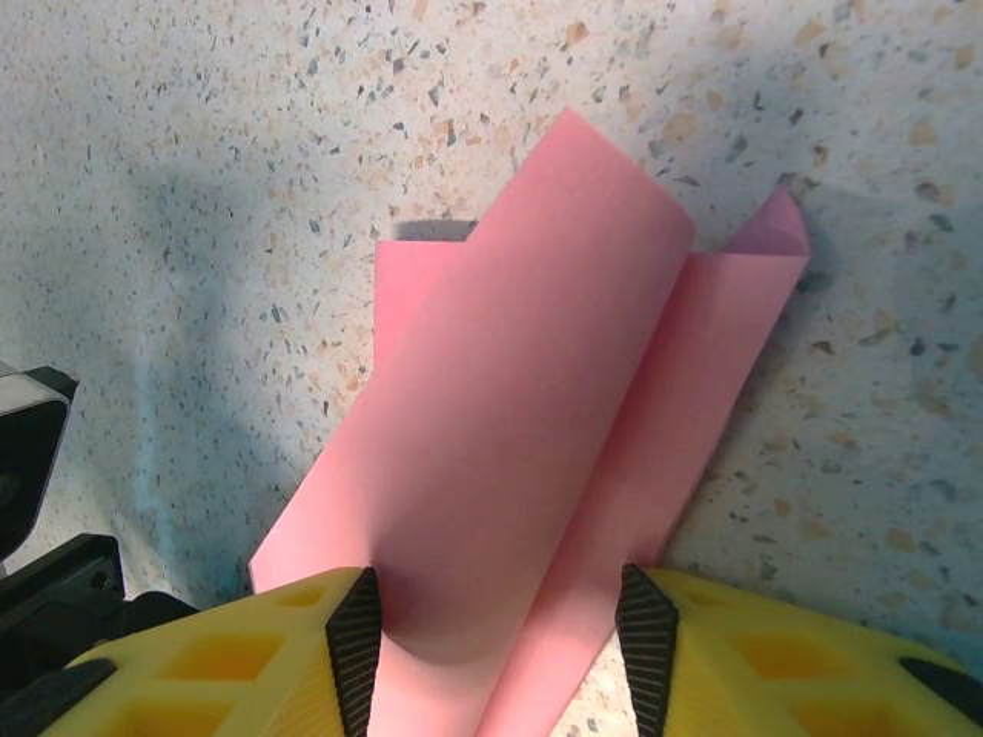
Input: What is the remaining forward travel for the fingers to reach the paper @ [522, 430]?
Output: 7 mm
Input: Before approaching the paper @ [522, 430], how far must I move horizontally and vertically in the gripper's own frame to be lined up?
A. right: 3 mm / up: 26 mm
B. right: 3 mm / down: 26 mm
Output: A.
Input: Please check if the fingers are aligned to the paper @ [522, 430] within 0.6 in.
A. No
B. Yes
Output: A.
